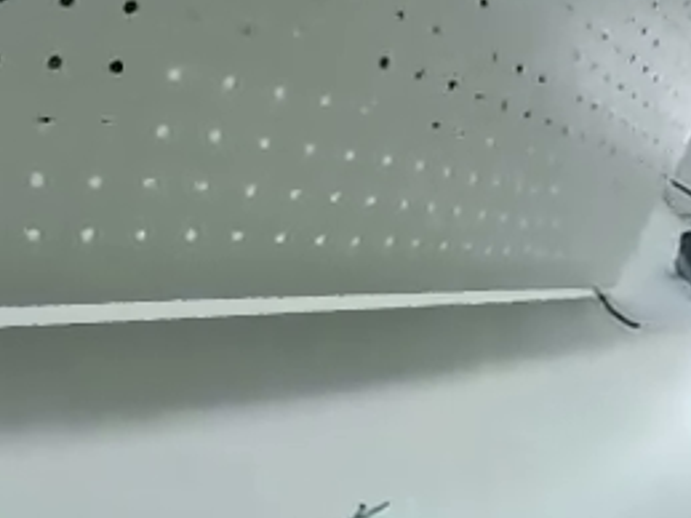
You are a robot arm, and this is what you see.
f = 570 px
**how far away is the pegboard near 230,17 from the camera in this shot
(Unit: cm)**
about 22.0 cm

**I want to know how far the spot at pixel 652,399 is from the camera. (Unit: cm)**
about 41.1 cm

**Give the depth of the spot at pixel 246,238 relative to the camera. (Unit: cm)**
about 29.0 cm

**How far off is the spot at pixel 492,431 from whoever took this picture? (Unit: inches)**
about 11.7 in

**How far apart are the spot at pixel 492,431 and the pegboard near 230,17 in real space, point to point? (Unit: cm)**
about 24.8 cm

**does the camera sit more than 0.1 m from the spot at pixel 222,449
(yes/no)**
yes

